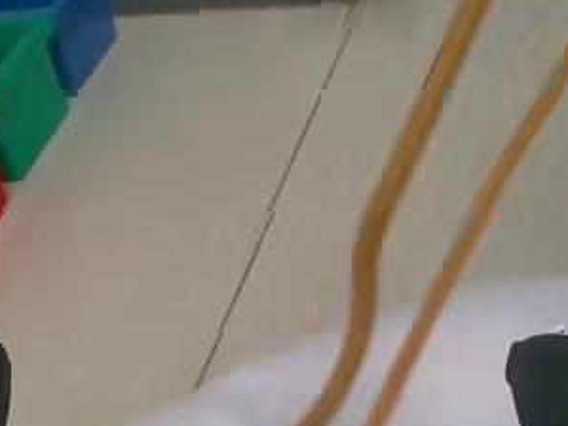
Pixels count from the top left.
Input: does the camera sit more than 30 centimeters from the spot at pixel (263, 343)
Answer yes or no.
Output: Yes.
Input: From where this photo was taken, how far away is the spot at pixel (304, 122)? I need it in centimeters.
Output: 54.5 centimeters.
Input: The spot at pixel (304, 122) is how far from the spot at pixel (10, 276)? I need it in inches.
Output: 9.0 inches.
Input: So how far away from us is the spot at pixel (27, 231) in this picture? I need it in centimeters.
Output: 50.1 centimeters.
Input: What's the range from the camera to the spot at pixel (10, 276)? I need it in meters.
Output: 0.465 meters.
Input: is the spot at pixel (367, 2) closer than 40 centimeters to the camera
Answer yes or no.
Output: No.
